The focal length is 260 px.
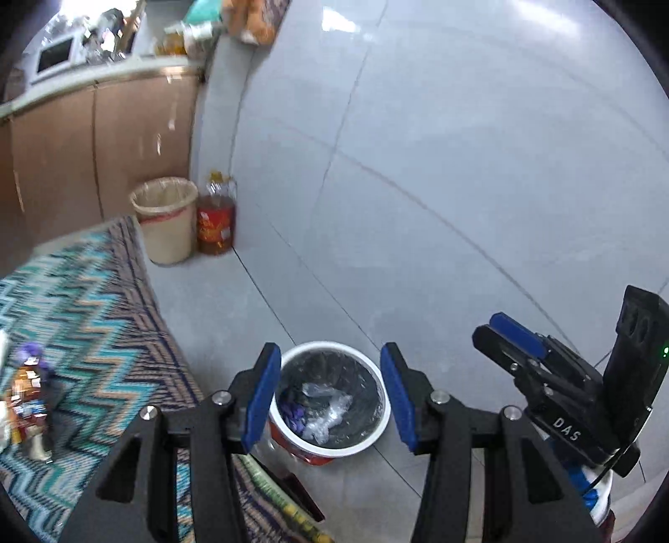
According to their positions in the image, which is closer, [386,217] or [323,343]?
[386,217]

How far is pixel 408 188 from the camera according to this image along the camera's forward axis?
1.244ft

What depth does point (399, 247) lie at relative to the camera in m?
0.425

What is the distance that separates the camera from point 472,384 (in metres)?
0.364

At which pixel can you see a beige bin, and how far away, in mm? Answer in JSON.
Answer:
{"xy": [165, 219], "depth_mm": 739}

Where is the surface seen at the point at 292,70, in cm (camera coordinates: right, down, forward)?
(-10.1, -55.0, 50.0)

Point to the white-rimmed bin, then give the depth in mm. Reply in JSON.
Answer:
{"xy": [376, 432], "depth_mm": 418}

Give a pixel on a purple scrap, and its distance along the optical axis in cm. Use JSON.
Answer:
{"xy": [295, 414], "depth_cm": 56.6}

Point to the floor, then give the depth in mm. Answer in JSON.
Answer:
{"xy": [439, 234], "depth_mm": 360}

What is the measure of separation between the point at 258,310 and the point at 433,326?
64.8cm

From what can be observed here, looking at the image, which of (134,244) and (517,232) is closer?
(517,232)

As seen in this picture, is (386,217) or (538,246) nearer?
(538,246)

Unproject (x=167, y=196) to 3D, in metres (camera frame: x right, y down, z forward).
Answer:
(-0.676, -0.347, 0.861)

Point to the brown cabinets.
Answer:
(105, 146)

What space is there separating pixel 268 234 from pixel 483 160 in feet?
2.143

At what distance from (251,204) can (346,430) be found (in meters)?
0.759

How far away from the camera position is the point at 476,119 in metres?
0.258

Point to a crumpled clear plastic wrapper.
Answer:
[325,411]

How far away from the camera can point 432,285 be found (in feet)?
1.287

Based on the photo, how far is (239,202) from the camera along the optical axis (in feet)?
3.008

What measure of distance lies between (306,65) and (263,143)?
286mm

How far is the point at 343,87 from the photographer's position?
0.408m

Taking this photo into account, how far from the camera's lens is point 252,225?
2.846 feet
